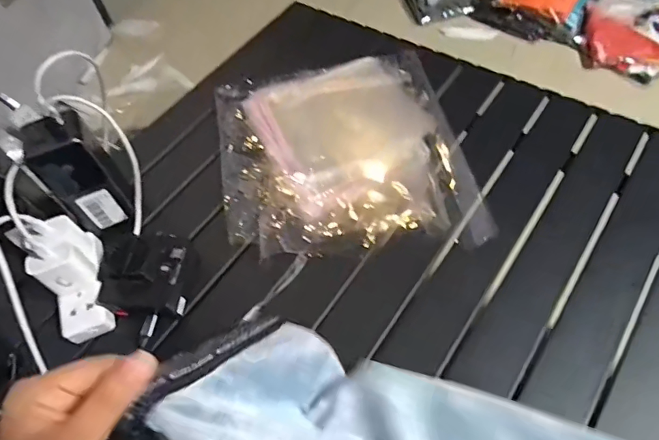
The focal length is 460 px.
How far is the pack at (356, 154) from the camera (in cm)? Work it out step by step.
Opposite edges: (221, 177), (475, 177)
Physical size ≈ 29.5 cm
Apparent size = 475 - 221 = 254 px
Distance = focal length · physical size / apparent size = 460 · 29.5 / 254 = 53.4 cm
